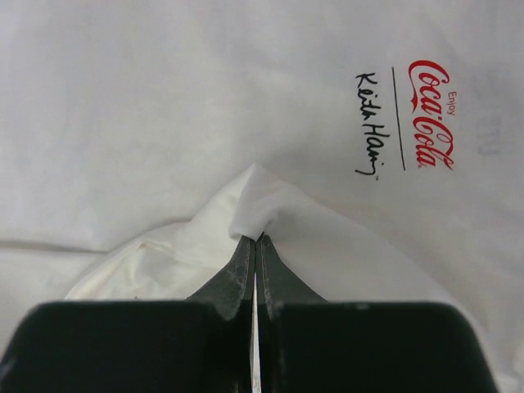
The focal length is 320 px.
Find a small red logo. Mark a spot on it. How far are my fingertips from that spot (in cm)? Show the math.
Where the fingertips would meet: pixel (256, 242), depth ≈ 14.9 cm
Small red logo: pixel (434, 137), depth ≈ 18.5 cm
Forward = object depth − fingertip depth = 18.5 − 14.9 = 3.6 cm
Right of the fingertips ≈ 10.3 cm
Down from the fingertips ≈ -5.6 cm
Distance = √(forward² + right² + down²) = √(3.6² + 10.3² + (-5.6)²) = 12.3 cm
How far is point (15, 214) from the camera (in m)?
0.331
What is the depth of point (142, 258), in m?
0.274
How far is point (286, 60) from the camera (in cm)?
20.3
